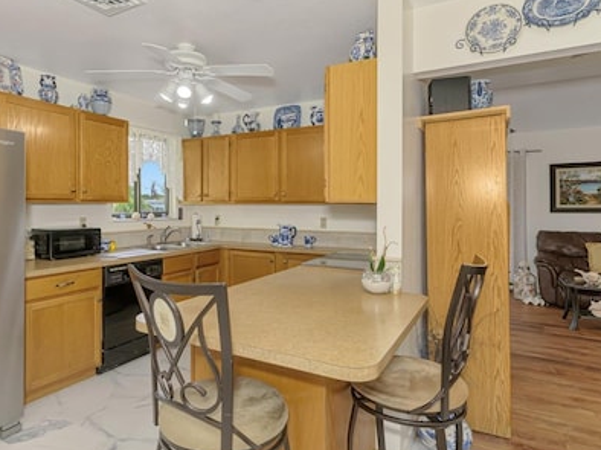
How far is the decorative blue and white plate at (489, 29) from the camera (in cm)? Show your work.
Endpoints: (456, 47), (520, 11)
True size ≈ 40.3 cm
Apparent size = sqrt((520 - 456)^2 + (47 - 11)^2) = 73 px
Focal length ≈ 400 px
Depth = focal length * true size / apparent size = 400 * 40.3 / 73 = 220.8 cm
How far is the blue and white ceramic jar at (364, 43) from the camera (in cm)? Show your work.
Endpoints: (362, 31), (362, 60)
True size ≈ 17.1 cm
Apparent size = 60 - 31 = 29 px
Depth = focal length * true size / apparent size = 400 * 17.1 / 29 = 235.9 cm
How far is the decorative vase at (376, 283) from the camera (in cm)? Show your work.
Endpoints: (361, 283), (392, 283)
True size ≈ 15.7 cm
Apparent size = 392 - 361 = 31 px
Depth = focal length * true size / apparent size = 400 * 15.7 / 31 = 202.6 cm
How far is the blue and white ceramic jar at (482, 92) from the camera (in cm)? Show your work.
Endpoints: (482, 78), (482, 108)
True size ≈ 19.2 cm
Apparent size = 108 - 78 = 30 px
Depth = focal length * true size / apparent size = 400 * 19.2 / 30 = 256.0 cm
